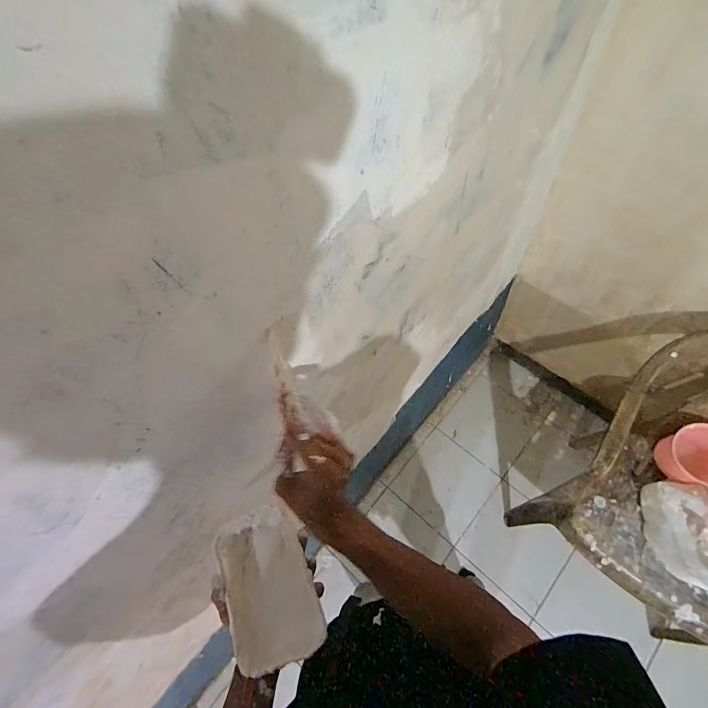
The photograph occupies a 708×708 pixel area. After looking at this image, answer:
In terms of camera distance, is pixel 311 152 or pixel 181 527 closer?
pixel 311 152

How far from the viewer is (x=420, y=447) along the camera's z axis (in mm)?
1552

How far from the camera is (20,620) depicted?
14.50 inches

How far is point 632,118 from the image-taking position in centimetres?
77.1

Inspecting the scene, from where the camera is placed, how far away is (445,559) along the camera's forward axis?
131.6 centimetres

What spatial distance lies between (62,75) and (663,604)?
130.0 cm

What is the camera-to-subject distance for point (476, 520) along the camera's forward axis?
1391 millimetres

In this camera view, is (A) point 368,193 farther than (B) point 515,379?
No

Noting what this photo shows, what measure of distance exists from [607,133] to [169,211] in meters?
0.948

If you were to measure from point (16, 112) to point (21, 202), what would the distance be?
41 mm

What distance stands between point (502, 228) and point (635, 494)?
78.5 centimetres

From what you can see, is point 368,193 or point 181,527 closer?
point 368,193

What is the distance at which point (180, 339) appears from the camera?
320 mm

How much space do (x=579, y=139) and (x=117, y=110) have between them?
95.8cm

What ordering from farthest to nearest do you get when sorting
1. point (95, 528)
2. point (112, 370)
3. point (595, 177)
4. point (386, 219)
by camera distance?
point (595, 177) → point (386, 219) → point (95, 528) → point (112, 370)

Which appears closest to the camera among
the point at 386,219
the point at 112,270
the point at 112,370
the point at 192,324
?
the point at 112,270

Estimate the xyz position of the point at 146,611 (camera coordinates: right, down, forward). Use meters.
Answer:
(-0.306, 0.379, 0.569)

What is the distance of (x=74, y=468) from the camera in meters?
0.313

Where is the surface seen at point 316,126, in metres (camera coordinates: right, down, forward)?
(-0.030, -0.178, 0.298)

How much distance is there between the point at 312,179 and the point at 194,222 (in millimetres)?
113

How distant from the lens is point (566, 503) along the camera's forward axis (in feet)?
3.350

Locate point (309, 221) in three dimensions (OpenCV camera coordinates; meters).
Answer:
(-0.041, -0.123, 0.354)

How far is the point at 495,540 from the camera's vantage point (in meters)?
1.415
